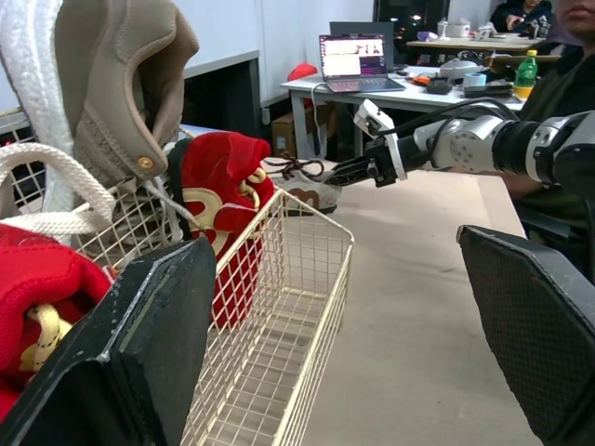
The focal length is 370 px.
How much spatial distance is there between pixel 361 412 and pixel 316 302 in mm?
132

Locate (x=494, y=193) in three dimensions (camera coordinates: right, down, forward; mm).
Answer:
(329, -48, 622)

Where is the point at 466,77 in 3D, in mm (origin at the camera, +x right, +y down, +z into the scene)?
(582, -509, 1286)

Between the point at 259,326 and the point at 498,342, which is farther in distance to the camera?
the point at 259,326

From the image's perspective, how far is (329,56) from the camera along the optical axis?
59.33 inches

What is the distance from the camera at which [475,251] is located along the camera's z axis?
93mm

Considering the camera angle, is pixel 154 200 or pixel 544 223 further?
pixel 544 223

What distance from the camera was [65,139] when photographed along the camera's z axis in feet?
0.781

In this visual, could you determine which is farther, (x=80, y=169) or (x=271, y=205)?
(x=271, y=205)

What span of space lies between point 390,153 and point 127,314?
0.432m

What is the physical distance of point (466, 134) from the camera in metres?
0.396

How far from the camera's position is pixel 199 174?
10.41 inches

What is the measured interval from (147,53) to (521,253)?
9.06 inches

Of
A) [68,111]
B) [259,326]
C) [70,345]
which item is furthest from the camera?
[259,326]

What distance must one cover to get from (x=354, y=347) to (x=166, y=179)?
0.225 meters

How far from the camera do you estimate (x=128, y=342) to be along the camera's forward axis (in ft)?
0.185

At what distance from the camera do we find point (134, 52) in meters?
0.218

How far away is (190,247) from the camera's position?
0.085m

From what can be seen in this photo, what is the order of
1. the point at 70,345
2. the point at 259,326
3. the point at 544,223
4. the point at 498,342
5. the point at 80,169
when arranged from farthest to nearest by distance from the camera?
1. the point at 544,223
2. the point at 259,326
3. the point at 80,169
4. the point at 498,342
5. the point at 70,345

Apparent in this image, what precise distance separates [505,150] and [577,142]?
0.069 meters

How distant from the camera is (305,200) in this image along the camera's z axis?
1.712ft

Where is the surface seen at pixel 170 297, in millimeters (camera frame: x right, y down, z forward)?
(-24, 14, 67)

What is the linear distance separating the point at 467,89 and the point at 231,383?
4.203 feet
